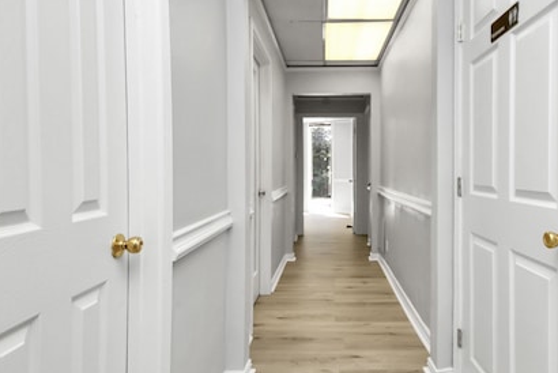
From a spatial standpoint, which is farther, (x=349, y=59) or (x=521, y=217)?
(x=349, y=59)

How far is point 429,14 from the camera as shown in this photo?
8.63ft

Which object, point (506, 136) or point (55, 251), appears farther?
point (506, 136)

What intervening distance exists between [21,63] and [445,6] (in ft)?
6.21

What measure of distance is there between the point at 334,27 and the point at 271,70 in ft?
2.24

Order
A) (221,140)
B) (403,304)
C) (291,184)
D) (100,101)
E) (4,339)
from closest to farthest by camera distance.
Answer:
1. (4,339)
2. (100,101)
3. (221,140)
4. (403,304)
5. (291,184)

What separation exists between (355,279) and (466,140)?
2601 mm

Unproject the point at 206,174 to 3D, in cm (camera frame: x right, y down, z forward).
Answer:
(-29, -5, 183)

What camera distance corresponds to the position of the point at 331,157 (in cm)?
1057

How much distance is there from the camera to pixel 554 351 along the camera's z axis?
3.96 ft

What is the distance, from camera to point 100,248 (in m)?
1.14

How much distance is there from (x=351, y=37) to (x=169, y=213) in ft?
10.5

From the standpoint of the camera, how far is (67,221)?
1.00m

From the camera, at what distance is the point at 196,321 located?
68.6 inches

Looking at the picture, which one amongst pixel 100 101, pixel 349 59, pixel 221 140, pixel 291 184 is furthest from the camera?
pixel 291 184

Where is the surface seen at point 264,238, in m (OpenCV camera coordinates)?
(-0.11, 0.47, 3.92)

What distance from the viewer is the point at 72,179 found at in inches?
40.4

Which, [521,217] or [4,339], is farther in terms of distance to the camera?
[521,217]

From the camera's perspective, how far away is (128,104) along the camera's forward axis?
127cm

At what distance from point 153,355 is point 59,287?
44 centimetres

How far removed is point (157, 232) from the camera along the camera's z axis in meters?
1.28

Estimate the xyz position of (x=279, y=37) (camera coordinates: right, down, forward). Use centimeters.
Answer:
(2, -141, 405)

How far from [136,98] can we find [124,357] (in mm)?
725
